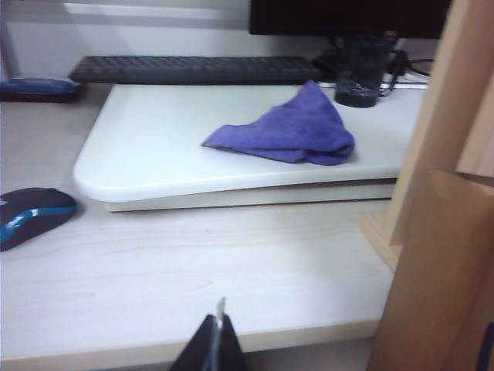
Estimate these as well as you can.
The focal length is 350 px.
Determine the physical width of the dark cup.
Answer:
6.8 cm.
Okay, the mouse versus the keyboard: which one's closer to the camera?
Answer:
The mouse.
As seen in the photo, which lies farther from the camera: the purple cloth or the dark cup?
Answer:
The dark cup.
